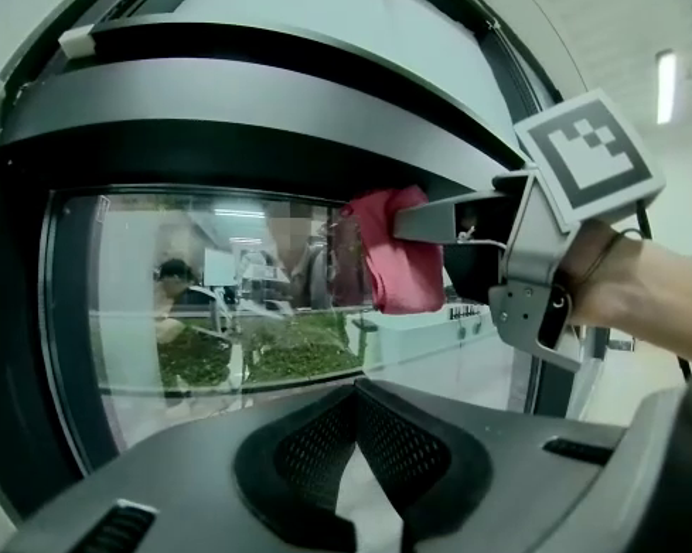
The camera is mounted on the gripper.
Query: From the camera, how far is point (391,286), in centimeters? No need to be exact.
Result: Around 19 centimeters.
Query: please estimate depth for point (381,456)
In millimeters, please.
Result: I'd estimate 78 millimeters.
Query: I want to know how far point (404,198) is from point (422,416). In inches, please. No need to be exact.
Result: Approximately 7 inches.
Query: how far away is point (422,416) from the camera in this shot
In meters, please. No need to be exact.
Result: The camera is 0.07 meters from point (422,416).
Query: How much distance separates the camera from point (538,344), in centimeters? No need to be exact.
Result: Maybe 10 centimeters.
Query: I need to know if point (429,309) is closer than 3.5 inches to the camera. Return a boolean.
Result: false
